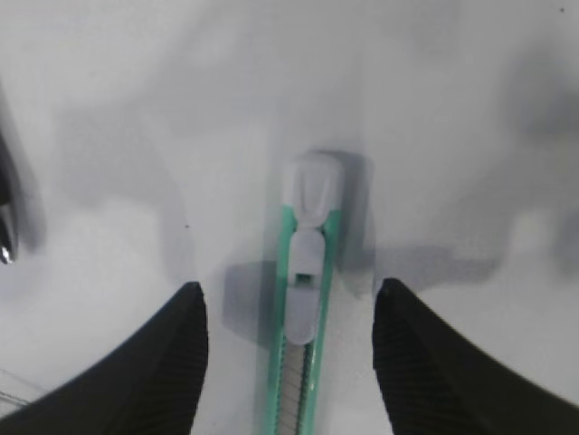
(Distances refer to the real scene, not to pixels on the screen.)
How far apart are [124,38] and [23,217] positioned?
5.7 cm

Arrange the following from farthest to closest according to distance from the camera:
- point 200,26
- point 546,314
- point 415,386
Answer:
point 546,314 > point 200,26 > point 415,386

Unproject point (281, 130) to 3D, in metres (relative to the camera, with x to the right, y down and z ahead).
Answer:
(-0.002, -0.019, 0.117)

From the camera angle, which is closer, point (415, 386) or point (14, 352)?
point (415, 386)

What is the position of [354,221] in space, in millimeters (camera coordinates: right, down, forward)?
(18, 6, 124)

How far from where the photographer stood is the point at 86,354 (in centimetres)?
13.6

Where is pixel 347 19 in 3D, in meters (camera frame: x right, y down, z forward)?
(0.014, -0.045, 0.110)

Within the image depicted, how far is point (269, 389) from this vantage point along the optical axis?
0.131 metres

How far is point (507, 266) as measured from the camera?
128 millimetres

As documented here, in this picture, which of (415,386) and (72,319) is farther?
(72,319)

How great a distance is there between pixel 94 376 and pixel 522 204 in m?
0.111

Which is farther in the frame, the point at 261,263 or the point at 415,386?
the point at 261,263

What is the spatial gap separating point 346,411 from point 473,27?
4.60 inches

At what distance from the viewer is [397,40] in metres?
0.111

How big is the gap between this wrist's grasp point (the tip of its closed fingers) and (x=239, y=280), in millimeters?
16

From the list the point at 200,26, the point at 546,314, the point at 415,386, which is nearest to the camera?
the point at 415,386

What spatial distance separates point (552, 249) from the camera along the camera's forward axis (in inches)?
4.97

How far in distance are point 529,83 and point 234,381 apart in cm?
11.9

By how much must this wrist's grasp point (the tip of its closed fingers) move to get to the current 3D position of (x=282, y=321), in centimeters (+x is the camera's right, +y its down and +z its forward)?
(-0.1, 0.8, 0.1)

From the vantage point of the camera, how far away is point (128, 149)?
0.119 m

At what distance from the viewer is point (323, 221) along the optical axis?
11.1cm

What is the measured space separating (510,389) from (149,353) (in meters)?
0.062

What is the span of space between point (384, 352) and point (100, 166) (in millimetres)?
88

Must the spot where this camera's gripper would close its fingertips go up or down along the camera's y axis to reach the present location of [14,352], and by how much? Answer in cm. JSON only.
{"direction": "down", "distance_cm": 2.1}

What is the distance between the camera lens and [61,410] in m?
0.066

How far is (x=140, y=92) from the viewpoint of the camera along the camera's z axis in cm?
11.5

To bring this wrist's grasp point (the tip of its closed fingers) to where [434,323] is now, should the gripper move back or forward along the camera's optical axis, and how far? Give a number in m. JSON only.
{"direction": "back", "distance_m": 0.029}
